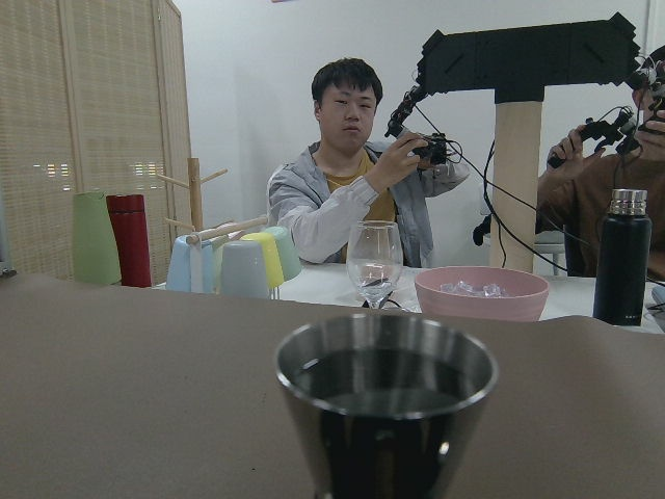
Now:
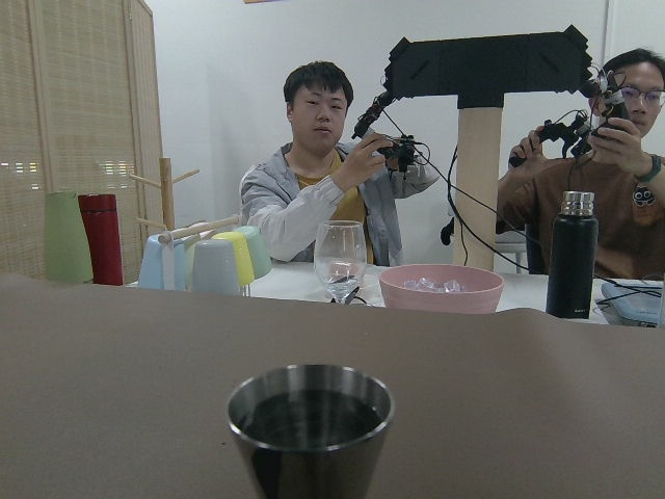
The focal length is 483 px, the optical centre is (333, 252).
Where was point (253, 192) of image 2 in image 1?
[282, 193]
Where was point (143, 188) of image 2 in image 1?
[172, 189]
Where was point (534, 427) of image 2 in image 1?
[605, 456]
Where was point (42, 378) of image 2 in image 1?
[63, 388]
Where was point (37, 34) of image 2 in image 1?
[69, 36]
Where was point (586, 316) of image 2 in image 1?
[638, 323]
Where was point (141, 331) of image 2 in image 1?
[168, 336]
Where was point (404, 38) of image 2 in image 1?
[438, 31]
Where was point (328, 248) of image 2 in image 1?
[362, 250]
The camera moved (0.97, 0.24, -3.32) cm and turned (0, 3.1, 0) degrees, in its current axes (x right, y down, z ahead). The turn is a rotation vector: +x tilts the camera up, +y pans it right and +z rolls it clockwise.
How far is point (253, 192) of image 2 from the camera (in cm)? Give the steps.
Match in image 1: (282, 193)
Lens distortion: small
With the camera's turn undone = (282, 193) rotated by (0, -3.1, 0) degrees = (255, 193)
Shift in x = 255 - 253 = 2 px, too small to triangulate
Estimated depth ~ 135.3 cm
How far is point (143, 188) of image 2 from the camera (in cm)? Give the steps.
Match in image 1: (172, 189)
Lens distortion: small
With the camera's turn undone = (172, 189) rotated by (0, -3.1, 0) degrees = (142, 188)
Shift in x = 142 - 143 = -1 px, too small to triangulate
Estimated depth ~ 197.0 cm
